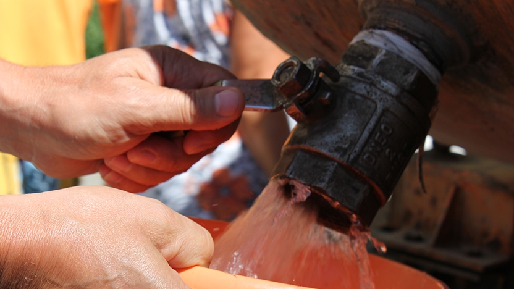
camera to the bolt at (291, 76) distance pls It's roughly 0.479 meters from the lens.
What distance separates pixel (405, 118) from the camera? Somewhere near 0.478 meters.
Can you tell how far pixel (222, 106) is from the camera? That's 0.533 meters.
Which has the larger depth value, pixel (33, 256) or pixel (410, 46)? The farther one is pixel (410, 46).
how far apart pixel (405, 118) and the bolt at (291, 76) About 0.070 meters, straight-line.
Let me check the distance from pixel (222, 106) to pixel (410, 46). Roughly 0.123 meters.
